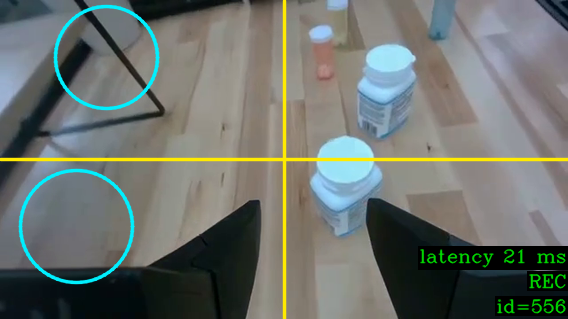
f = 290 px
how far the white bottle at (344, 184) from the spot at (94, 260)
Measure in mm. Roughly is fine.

263mm

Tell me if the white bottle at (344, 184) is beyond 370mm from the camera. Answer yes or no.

no

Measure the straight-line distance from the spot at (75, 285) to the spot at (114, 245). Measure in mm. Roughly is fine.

304mm

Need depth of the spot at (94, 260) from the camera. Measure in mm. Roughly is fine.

285mm

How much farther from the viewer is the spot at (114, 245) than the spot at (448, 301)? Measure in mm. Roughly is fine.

231mm

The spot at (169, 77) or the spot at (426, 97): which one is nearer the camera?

the spot at (426, 97)

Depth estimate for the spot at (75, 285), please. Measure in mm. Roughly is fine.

36mm

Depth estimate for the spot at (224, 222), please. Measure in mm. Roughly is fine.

83mm

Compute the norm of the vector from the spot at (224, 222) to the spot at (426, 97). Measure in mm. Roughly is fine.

316mm

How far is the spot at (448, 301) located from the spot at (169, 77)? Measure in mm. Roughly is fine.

471mm

